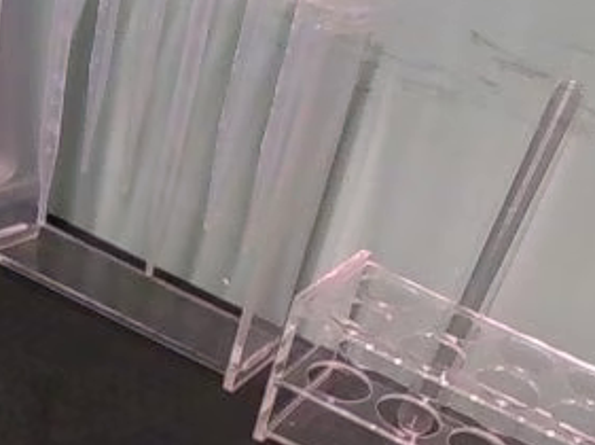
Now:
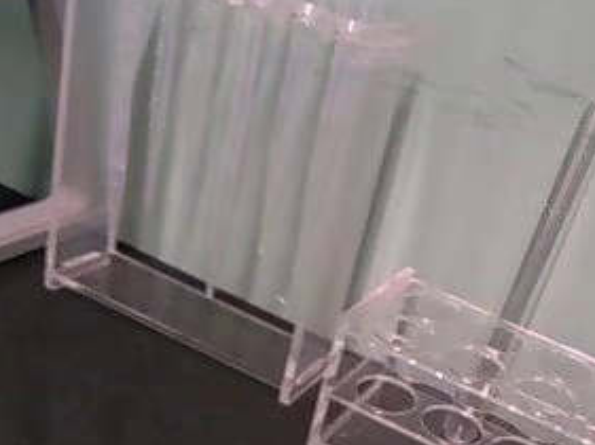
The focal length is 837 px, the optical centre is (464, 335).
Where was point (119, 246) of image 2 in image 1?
[49, 219]
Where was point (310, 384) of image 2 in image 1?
[256, 370]
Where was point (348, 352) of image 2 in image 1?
[298, 337]
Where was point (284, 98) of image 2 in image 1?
[235, 65]
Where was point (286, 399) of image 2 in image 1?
[231, 385]
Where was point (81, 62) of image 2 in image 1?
[13, 14]
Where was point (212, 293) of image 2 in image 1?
[152, 271]
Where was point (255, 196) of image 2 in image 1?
[200, 169]
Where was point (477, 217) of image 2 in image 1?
[437, 199]
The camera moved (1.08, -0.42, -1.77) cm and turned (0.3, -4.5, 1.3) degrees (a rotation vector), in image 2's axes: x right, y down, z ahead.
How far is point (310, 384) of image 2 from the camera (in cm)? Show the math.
In image 1: (256, 370)
Lens distortion: small
Without the rotation = (256, 370) rotated by (-0.3, 4.5, -1.3) degrees = (325, 378)
Parallax in x = 325 - 310 = 15 px
Pixels from centre = 325 - 464 = -139 px
Depth = (focal length * move right - pixels from centre * move ahead) / parallax = (837 * 1.08 - (-139) * (-1.77)) / 15 = (903.96 - 246.03) / 15 = 657.93 / 15 = 43.9 cm
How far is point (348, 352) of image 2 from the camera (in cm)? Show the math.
In image 1: (298, 337)
Lens distortion: small
Without the rotation = (298, 337) rotated by (-0.3, 4.5, -1.3) degrees = (366, 344)
Parallax in x = 366 - 348 = 18 px
Pixels from centre = 366 - 464 = -98 px
Depth = (focal length * move right - pixels from centre * move ahead) / parallax = (837 * 1.08 - (-98) * (-1.77)) / 18 = (903.96 - 173.46) / 18 = 730.5 / 18 = 40.6 cm
